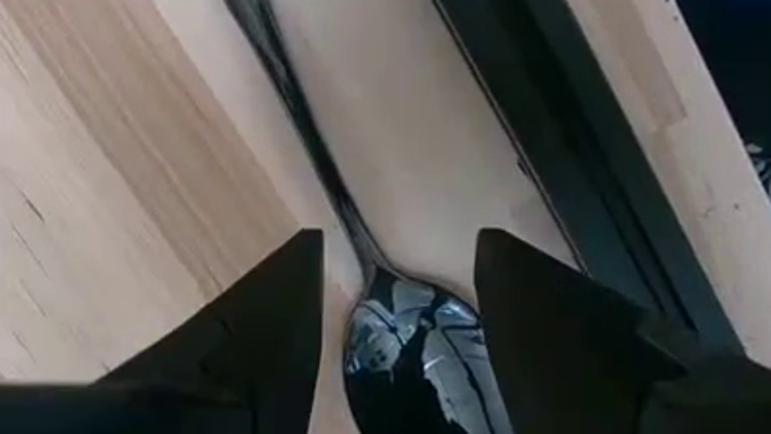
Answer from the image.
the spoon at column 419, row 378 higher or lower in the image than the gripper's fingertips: lower
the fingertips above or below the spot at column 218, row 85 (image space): below
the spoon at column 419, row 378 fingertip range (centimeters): 6.0
